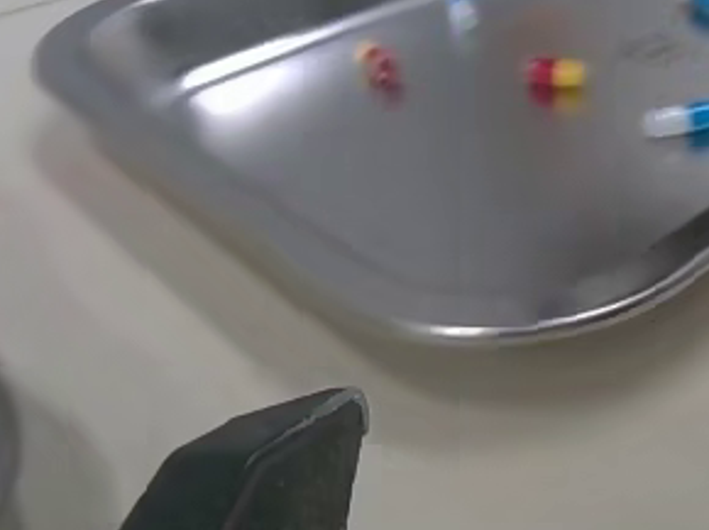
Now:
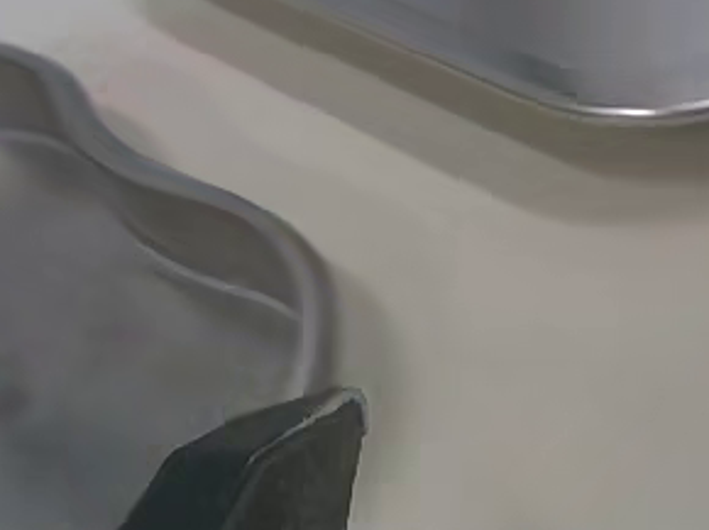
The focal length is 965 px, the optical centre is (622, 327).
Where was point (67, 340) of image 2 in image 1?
out of view
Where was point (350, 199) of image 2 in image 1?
[138, 381]
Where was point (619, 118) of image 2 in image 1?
[411, 335]
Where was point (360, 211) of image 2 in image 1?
[143, 396]
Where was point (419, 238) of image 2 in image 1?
[191, 435]
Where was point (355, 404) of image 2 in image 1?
on the gripper
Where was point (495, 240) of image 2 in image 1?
hidden
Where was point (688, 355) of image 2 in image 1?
out of view
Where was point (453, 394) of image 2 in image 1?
out of view
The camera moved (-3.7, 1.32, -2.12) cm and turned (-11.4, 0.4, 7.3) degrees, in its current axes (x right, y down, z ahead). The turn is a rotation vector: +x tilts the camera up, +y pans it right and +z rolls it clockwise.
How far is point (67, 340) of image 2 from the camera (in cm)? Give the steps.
Same point in image 1: out of view, so can't triangulate
Depth: about 18.6 cm
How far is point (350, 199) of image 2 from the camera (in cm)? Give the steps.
Same point in image 1: (138, 381)
Lens distortion: small
With the camera's turn undone = (138, 381) rotated by (11.4, -0.4, -7.3) degrees = (127, 251)
Shift in x = 127 - 350 = -223 px
Pixels from centre = 127 - 622 = -495 px
Depth = (focal length * move right - pixels from centre * move ahead) / shift = (965 * (-3.7) - (-495) * (-2.12)) / (-223) = (-3570.5 - 1049.4) / (-223) = -4619.9 / (-223) = 20.7 cm
